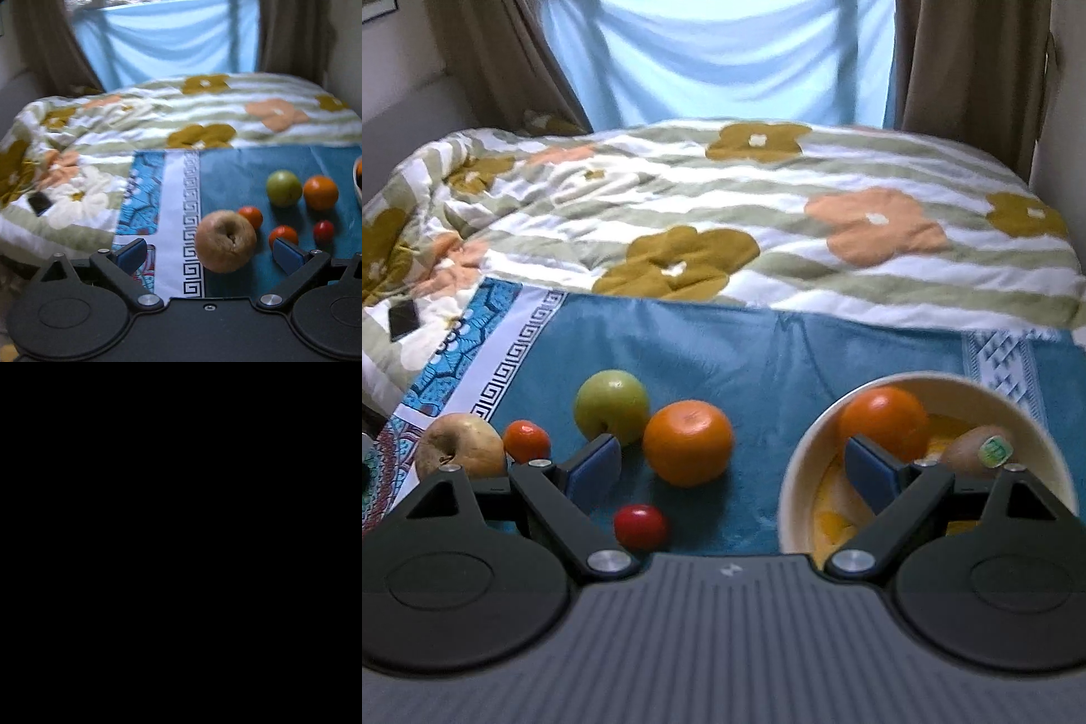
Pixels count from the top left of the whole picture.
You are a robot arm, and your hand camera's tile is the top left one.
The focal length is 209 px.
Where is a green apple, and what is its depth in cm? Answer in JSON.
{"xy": [284, 188], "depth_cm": 27.7}
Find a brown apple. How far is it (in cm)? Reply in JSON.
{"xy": [225, 241], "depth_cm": 21.0}
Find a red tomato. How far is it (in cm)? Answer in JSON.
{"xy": [323, 231], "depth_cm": 25.0}
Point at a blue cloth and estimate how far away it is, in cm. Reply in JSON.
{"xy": [236, 173], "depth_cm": 35.5}
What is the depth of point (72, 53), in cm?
96.8
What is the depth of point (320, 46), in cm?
103.6
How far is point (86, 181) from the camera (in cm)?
63.7
